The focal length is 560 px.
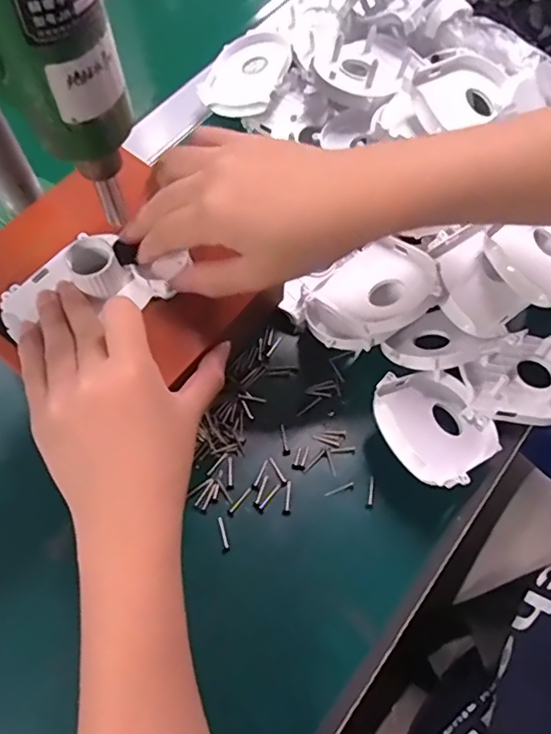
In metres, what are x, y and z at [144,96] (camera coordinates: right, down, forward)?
(-0.244, -0.501, 1.031)

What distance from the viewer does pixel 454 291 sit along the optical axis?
351 millimetres

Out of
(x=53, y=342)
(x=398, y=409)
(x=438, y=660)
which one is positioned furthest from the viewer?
(x=438, y=660)

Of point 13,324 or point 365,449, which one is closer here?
point 13,324

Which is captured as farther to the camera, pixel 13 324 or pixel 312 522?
pixel 312 522

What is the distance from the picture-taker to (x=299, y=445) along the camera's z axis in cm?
35.9

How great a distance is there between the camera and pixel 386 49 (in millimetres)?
423

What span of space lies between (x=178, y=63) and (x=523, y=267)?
893 mm

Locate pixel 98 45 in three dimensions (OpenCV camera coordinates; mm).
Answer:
(-65, -118, 203)

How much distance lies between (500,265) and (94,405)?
25.8 cm

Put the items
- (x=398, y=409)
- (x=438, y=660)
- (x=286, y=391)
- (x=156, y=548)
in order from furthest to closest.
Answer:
1. (x=438, y=660)
2. (x=286, y=391)
3. (x=398, y=409)
4. (x=156, y=548)

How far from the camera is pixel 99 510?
10.17 inches

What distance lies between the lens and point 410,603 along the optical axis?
32.6 centimetres

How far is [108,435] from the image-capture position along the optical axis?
25.7cm

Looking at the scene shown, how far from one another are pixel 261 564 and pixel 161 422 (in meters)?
0.12

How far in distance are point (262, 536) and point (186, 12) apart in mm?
968

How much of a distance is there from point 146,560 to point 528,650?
186 mm

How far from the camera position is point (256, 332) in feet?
1.29

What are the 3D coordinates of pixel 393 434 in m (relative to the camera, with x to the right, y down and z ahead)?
(0.068, 0.039, 0.320)

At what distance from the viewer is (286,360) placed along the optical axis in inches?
15.14

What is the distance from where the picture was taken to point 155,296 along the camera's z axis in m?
0.32

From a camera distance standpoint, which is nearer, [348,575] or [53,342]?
[53,342]

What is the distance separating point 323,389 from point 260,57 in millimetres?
293
